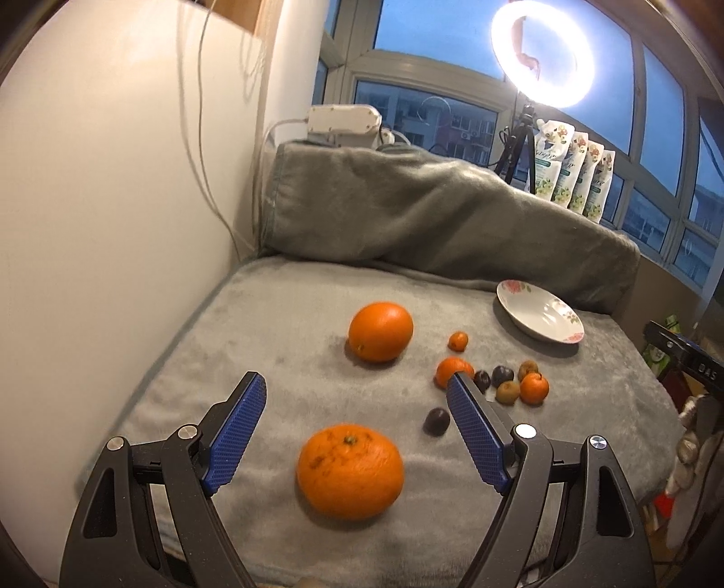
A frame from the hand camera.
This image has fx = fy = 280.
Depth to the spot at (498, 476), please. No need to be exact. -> 6 cm
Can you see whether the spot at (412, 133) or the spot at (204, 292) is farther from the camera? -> The spot at (412, 133)
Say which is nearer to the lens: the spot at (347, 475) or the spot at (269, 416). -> The spot at (347, 475)
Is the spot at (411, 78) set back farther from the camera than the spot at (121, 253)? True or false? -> True
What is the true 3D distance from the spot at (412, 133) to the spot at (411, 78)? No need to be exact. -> 25 cm
